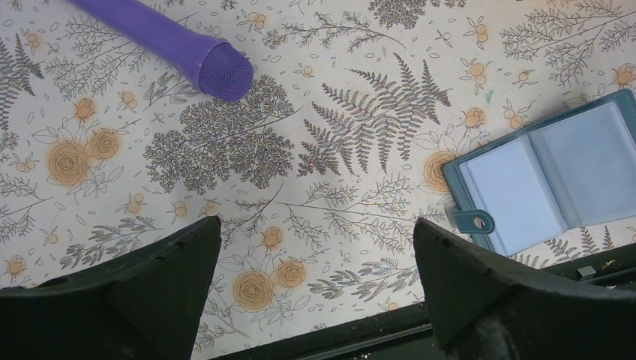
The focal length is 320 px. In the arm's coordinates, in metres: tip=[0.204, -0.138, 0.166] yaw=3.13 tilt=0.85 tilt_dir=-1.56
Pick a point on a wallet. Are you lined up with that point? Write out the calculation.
Wallet: pixel (544, 183)
Where the gripper would land if it went straight down: (321, 199)
Gap right in the picture ≈ 0.200 m
Gap up in the picture ≈ 0.017 m
Picture right, in the arm's axes = (cos(yaw), sin(yaw)) = (cos(3.13), sin(3.13)) = (-1.000, 0.012)
Picture up, in the arm's axes = (-sin(yaw), cos(yaw)) = (-0.012, -1.000)
Move = gap right × picture right + gap up × picture up = 0.200 × (-1.000, 0.012) + 0.017 × (-0.012, -1.000) = (-0.200, -0.015) m
Goal = tip + move = (0.204, -0.138) + (-0.200, -0.015) = (0.004, -0.153) m
Length of the move = √((-0.200)² + (-0.015)²) = 0.201 m
Lined up (within 0.02 m)? 0.201 ≥ 0.02, so no
